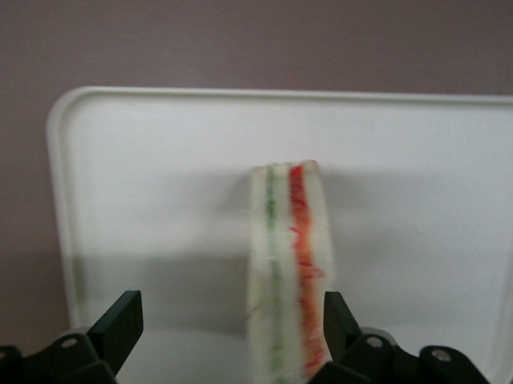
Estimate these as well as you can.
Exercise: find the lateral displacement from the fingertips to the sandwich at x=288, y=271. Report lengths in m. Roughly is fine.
Around 0.03m to the right.
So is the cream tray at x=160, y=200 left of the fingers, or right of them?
Confirmed: left.
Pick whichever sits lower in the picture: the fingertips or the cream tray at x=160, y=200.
In the picture, the fingertips appear lower than the cream tray at x=160, y=200.
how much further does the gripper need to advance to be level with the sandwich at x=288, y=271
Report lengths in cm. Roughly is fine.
2cm or so.
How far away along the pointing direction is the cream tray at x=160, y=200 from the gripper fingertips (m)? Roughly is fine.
Still 0.09m.
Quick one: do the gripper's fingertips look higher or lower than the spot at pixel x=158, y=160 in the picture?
The gripper's fingertips are lower in the picture.
